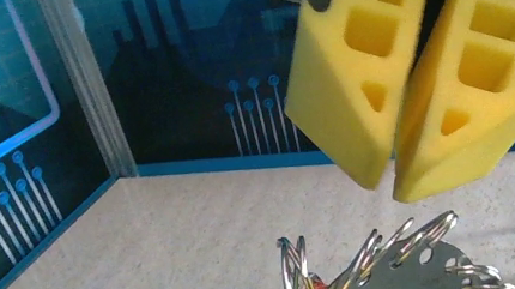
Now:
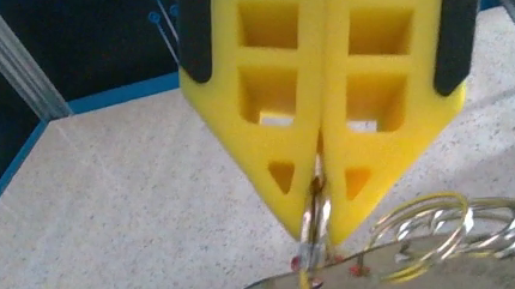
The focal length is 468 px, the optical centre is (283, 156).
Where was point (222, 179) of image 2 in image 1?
[259, 254]
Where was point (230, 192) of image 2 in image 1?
[265, 266]
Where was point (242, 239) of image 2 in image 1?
out of view
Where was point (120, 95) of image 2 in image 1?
[184, 167]
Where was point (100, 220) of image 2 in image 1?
[145, 269]
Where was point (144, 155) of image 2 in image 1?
[195, 221]
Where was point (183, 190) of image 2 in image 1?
[224, 257]
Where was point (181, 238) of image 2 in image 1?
out of view
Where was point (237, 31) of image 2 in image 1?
moved
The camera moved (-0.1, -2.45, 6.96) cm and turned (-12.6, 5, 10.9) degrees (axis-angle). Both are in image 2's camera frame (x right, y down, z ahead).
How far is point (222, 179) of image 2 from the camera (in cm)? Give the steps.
Match in image 1: (259, 254)
Lens distortion: small
With the camera's turn undone = (259, 254) rotated by (12.6, -5, -10.9) degrees = (228, 157)
Parallax in y = 157 - 179 = -22 px
Pixels from centre = 157 - 156 = 1 px
Depth = (focal length * move down - pixels from centre * move ahead) / parallax = (468 * (-2.45) - 1 * 6.96) / (-22) = (-1146.6 - 6.96) / (-22) = -1153.56 / (-22) = 52.4 cm
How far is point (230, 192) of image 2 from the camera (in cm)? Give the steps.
Match in image 1: (265, 266)
Lens distortion: small
With the camera's turn undone = (265, 266) rotated by (12.6, -5, -10.9) degrees = (236, 167)
Parallax in y = 167 - 192 = -25 px
Pixels from centre = 167 - 156 = 11 px
Depth = (focal length * move down - pixels from centre * move ahead) / parallax = (468 * (-2.45) - 11 * 6.96) / (-25) = (-1146.6 - 76.56) / (-25) = -1223.16 / (-25) = 48.9 cm
